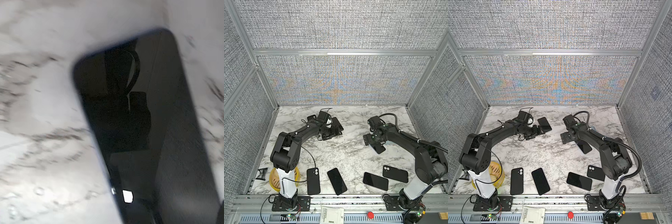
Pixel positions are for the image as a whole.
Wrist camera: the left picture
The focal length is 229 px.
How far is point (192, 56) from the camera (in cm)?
15.8
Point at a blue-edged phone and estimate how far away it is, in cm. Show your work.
Pixel: (145, 142)
Endpoints: (102, 162), (199, 128)
Apparent span = sqrt((199 - 102)^2 + (162 - 128)^2) = 103 px
True span ≈ 6.9 cm
Distance = focal length * true span / apparent span = 229 * 6.9 / 103 = 15.3 cm
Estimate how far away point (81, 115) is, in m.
0.156
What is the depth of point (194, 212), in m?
0.163
